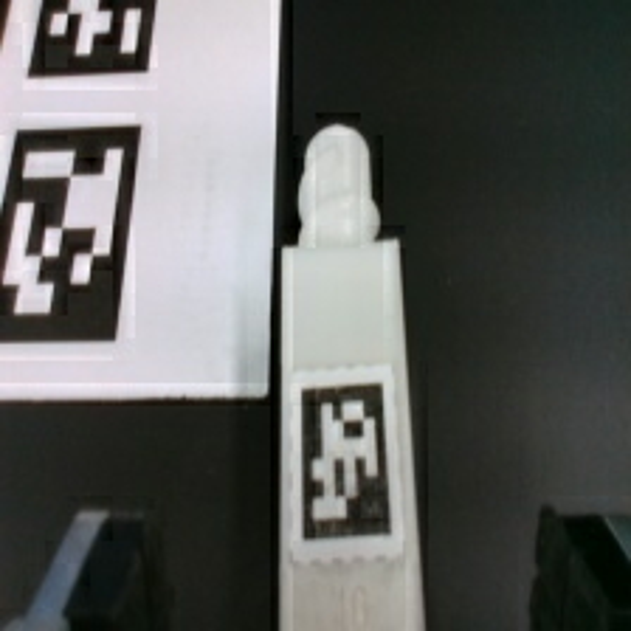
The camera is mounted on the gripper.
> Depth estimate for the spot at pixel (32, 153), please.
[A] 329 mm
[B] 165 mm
[B] 165 mm
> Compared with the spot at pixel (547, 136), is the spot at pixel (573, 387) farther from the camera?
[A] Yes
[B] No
[B] No
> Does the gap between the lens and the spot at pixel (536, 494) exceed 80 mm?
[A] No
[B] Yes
[B] Yes
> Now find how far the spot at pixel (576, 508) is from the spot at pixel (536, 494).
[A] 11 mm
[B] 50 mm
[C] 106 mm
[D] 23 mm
[A] 11 mm
